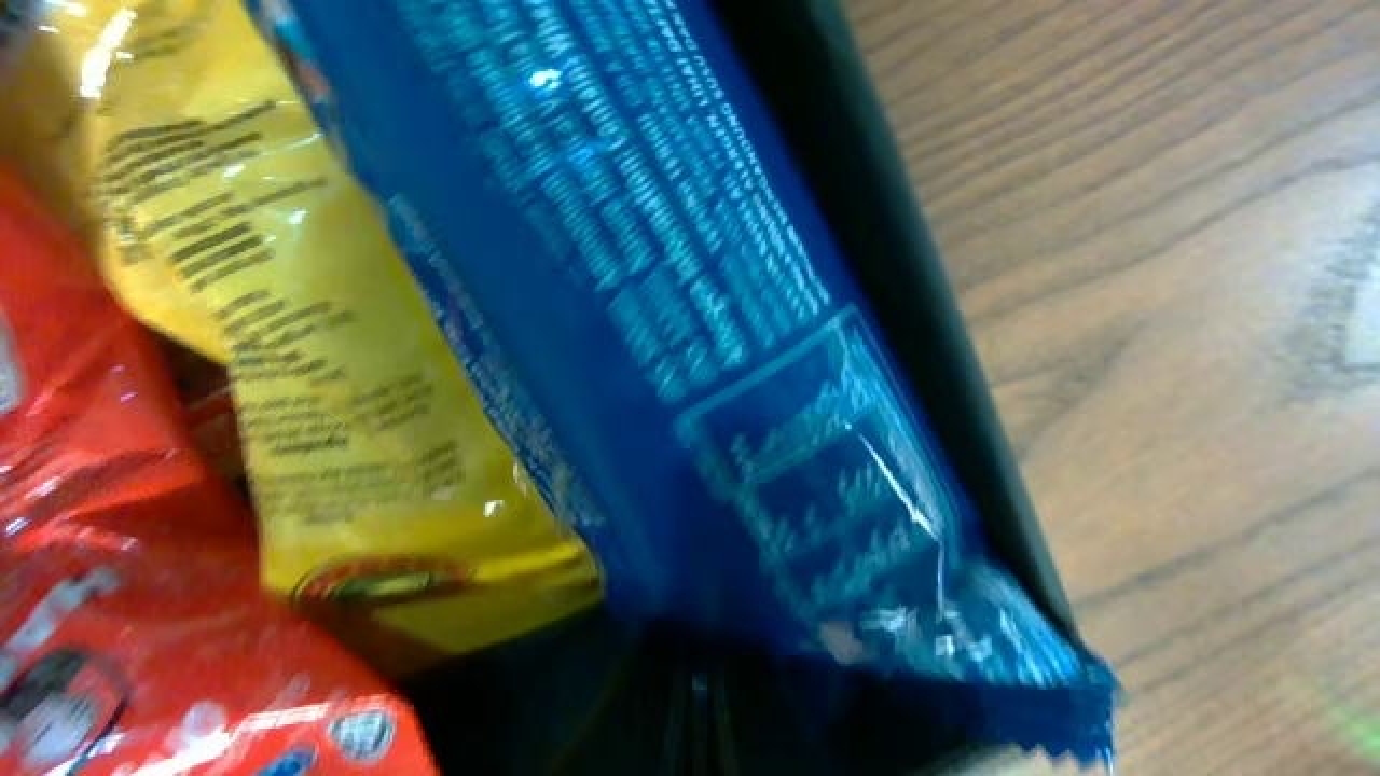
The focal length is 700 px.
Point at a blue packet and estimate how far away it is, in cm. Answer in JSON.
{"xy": [557, 139], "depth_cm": 5.9}
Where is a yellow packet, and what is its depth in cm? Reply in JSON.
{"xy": [419, 548], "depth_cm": 10.1}
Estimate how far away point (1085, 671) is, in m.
0.073
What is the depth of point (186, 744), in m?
0.090
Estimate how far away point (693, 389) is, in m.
0.063
